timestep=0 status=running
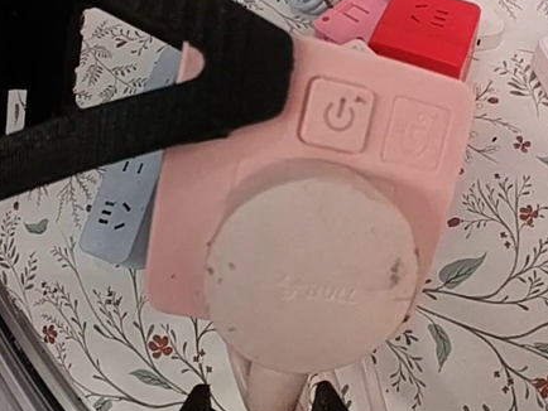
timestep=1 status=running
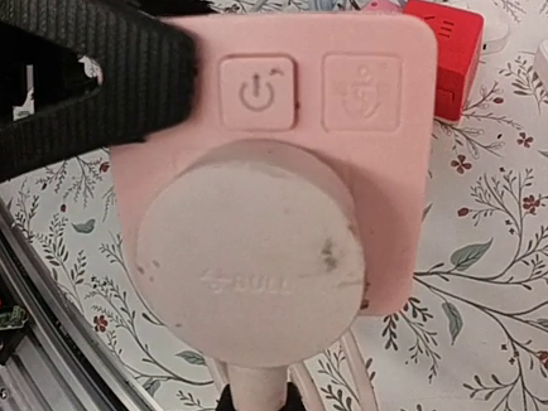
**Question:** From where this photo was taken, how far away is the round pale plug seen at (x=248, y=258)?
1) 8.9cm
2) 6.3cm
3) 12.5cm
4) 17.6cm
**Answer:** 2) 6.3cm

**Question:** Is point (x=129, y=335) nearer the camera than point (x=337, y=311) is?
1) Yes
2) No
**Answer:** 2) No

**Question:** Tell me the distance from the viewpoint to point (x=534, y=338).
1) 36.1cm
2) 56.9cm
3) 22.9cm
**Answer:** 3) 22.9cm

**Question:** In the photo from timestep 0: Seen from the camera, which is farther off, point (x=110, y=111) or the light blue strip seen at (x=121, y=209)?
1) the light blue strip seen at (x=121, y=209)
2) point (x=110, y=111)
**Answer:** 1) the light blue strip seen at (x=121, y=209)

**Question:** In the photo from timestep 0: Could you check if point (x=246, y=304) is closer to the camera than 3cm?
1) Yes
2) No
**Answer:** 2) No

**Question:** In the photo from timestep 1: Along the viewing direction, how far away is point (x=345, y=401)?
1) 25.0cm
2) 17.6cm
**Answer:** 1) 25.0cm

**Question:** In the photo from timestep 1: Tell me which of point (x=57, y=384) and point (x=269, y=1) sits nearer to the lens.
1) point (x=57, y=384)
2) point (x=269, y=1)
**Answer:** 1) point (x=57, y=384)

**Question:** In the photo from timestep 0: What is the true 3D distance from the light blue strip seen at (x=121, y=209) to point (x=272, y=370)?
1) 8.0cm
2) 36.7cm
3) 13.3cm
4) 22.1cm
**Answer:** 4) 22.1cm

